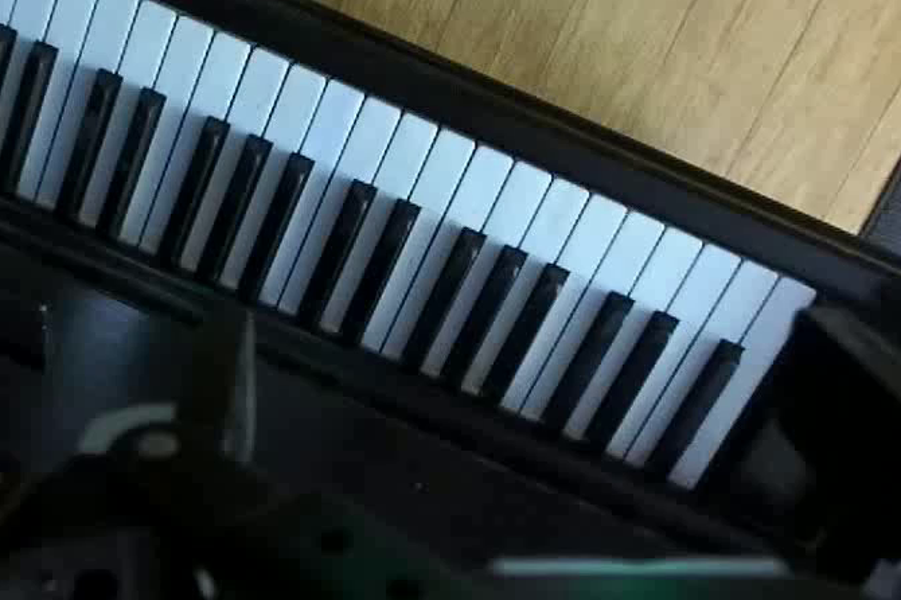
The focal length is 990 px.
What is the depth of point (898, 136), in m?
1.206
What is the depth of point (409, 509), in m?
0.524
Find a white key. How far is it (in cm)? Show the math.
Pixel: (706, 445)
Endpoints: (675, 484), (799, 282)
Size in pixels = sqrt((799 - 675)^2 + (484 - 282)^2) = 237 px
Real size ≈ 14.1 cm
Depth = focal length * real size / size in pixels = 990 * 14.1 / 237 = 58.9 cm
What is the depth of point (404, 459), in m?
0.545
